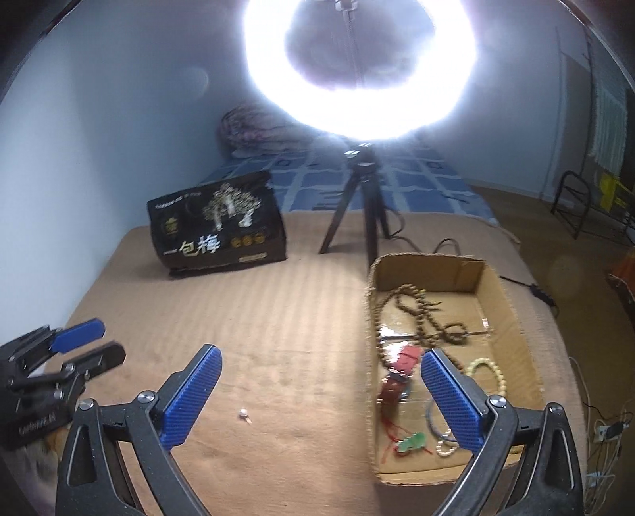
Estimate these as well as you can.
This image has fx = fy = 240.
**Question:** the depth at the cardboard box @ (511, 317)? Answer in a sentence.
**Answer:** In this image, the depth of the cardboard box @ (511, 317) is roughly 218 millimeters.

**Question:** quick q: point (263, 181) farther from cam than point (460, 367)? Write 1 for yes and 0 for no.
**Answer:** 1

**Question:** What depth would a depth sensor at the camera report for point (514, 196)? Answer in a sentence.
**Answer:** The distance from the camera to point (514, 196) is 1311 millimeters.

